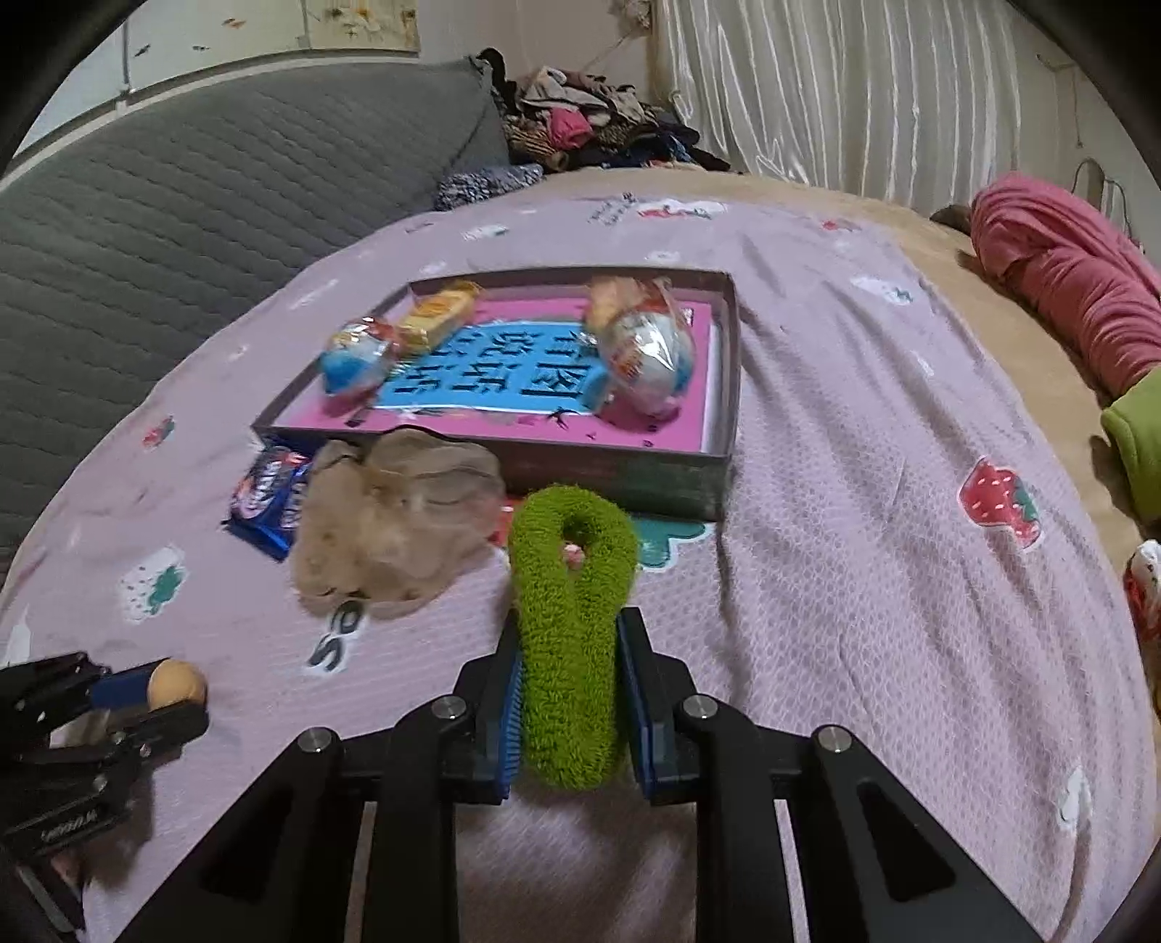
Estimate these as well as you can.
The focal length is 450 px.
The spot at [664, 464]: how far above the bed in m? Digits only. 0.02
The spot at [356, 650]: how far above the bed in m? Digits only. 0.00
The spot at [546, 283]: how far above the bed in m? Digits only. 0.03
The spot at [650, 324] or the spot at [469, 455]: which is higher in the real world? spot at [650, 324]
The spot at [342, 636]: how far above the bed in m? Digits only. 0.00
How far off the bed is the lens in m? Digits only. 0.14
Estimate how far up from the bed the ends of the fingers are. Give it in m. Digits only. 0.02
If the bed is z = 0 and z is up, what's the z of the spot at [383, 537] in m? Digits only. 0.03
